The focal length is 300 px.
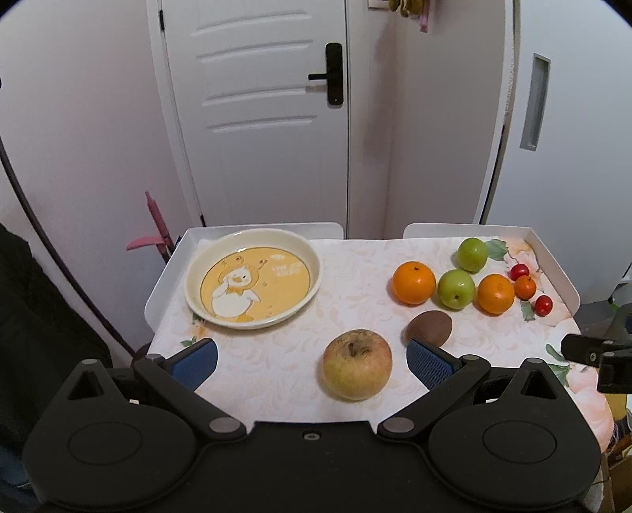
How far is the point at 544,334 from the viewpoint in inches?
12.75

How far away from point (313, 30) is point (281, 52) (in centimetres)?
15.7

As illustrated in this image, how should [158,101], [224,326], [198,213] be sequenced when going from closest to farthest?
[224,326], [158,101], [198,213]

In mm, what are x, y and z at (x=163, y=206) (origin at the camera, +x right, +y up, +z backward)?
(-661, 301, -1177)

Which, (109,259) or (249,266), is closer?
(249,266)

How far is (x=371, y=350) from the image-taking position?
27.1cm

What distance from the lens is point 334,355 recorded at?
0.913 ft

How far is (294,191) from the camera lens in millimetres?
1369

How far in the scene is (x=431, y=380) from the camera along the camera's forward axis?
4.43 inches

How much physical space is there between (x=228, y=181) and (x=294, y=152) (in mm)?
353

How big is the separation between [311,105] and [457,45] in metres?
0.744

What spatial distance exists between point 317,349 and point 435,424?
288mm

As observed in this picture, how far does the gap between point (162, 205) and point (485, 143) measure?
1.219 metres

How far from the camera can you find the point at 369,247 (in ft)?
1.580

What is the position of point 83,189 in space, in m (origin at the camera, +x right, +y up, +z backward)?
(-0.681, 0.253, -0.657)

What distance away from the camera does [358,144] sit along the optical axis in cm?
119.3

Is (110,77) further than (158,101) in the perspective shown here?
No

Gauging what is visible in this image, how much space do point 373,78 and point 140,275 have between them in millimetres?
1208

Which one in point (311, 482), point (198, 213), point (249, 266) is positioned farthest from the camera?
point (198, 213)

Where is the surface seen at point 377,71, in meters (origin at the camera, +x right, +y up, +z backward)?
(0.265, 0.818, -0.963)

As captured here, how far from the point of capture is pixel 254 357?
339mm

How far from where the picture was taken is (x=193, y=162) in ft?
4.107

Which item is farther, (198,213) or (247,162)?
(198,213)
